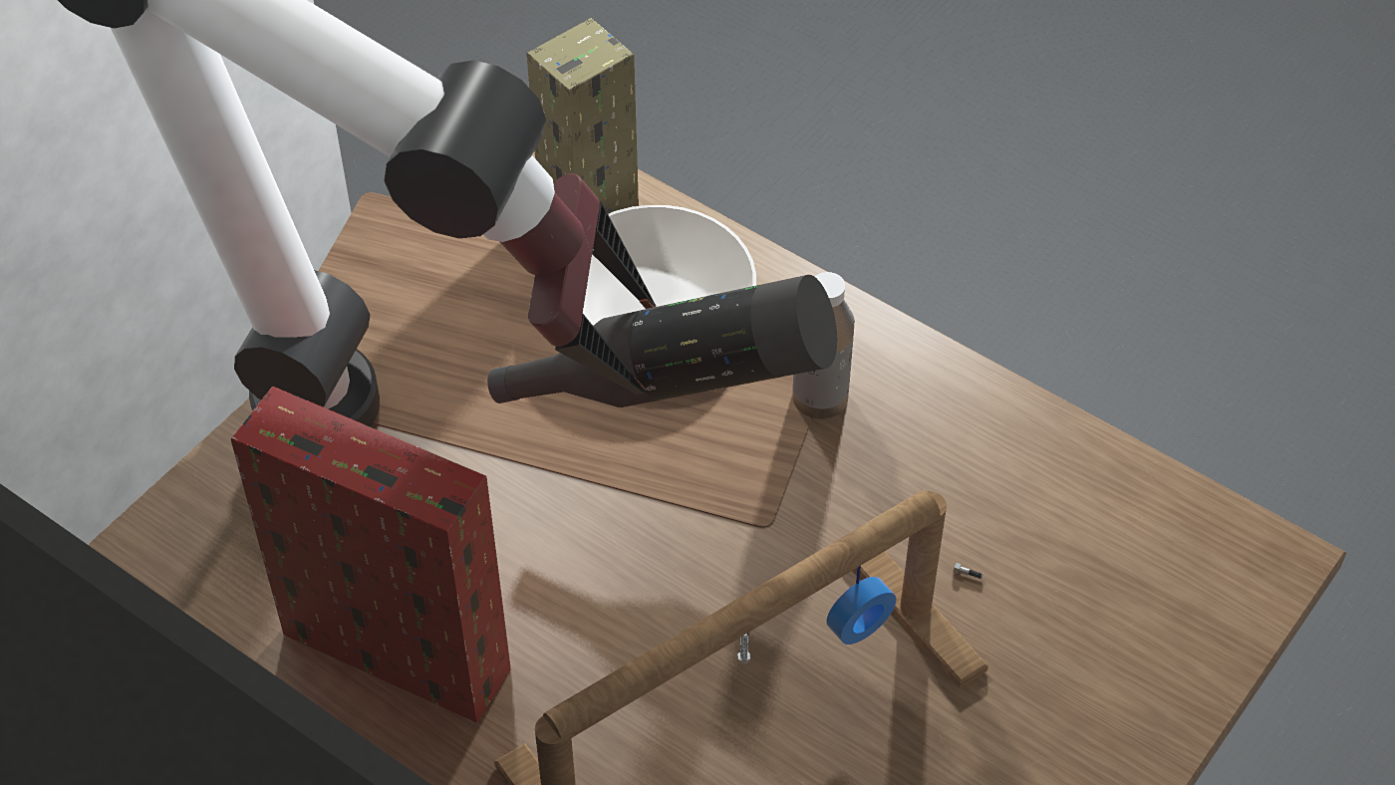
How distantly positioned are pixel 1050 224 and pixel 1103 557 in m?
1.426

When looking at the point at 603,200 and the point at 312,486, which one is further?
the point at 603,200

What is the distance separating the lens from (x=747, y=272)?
212.6cm

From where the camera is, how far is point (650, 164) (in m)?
3.405

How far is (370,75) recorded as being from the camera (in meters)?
1.613

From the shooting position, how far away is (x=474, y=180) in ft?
5.200

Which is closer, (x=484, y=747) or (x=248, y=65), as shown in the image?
(x=248, y=65)

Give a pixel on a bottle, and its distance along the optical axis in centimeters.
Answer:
[694, 347], 178.5 centimeters

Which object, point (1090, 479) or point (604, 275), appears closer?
point (1090, 479)

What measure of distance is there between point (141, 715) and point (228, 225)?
0.467 meters

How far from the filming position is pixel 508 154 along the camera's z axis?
160.7cm

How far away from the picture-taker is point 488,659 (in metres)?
1.835

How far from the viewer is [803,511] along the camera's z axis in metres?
1.999

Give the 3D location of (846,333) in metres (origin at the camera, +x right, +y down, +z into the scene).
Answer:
(0.131, -0.052, 1.979)

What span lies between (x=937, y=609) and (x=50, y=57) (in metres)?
0.998

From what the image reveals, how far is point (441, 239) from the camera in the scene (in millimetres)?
2199

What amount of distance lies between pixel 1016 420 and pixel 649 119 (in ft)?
4.985

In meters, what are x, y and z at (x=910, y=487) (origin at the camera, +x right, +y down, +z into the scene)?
(0.191, 0.086, 2.015)
